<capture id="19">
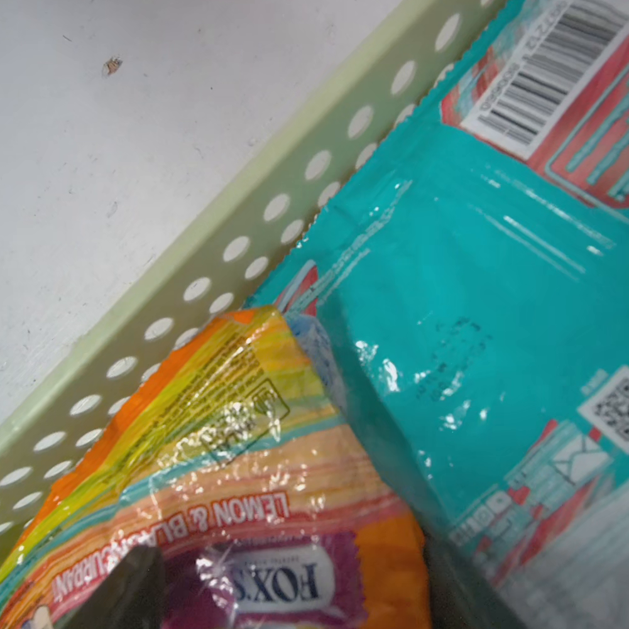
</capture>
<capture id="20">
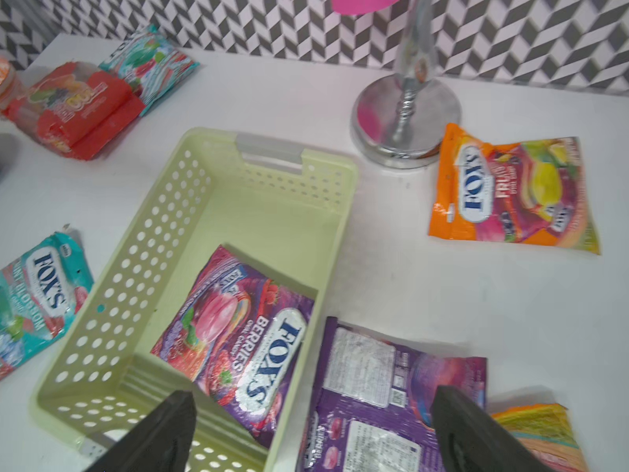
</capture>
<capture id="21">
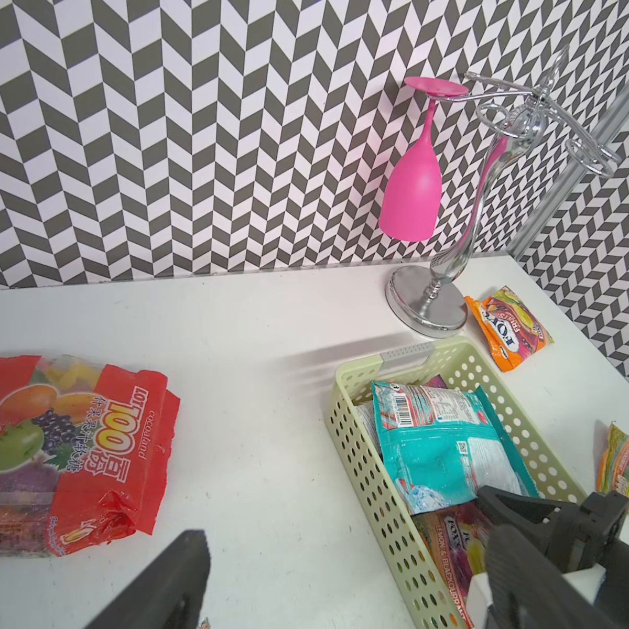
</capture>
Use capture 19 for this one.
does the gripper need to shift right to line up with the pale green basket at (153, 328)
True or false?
False
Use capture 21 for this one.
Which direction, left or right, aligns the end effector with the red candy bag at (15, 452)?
left
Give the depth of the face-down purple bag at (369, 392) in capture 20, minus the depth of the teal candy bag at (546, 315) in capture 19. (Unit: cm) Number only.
15.3
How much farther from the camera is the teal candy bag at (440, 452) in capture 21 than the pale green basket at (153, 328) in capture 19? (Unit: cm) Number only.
24.8
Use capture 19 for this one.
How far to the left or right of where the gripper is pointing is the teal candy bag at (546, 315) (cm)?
right: 6.0
